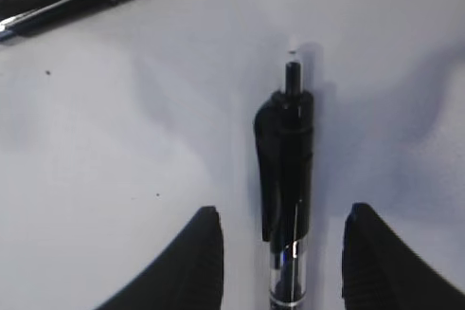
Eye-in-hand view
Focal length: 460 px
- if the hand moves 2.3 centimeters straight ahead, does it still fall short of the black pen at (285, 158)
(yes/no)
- no
